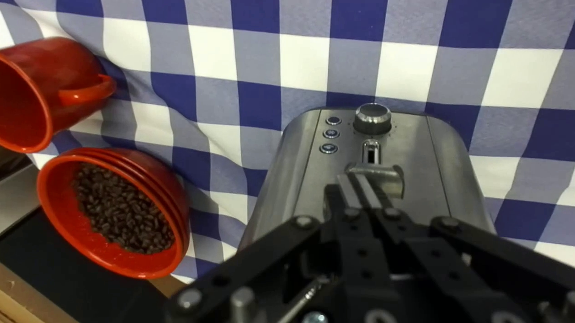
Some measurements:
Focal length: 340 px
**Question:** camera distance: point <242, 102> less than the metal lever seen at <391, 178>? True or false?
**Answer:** False.

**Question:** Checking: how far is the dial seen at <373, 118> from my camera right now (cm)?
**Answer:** 22.7 centimeters.

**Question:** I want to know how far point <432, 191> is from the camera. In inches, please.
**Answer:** 7.3 inches.

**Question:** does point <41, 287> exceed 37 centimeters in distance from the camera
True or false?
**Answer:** True.

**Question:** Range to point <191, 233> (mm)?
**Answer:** 410 millimeters.

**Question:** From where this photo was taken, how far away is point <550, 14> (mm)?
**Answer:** 219 millimeters.

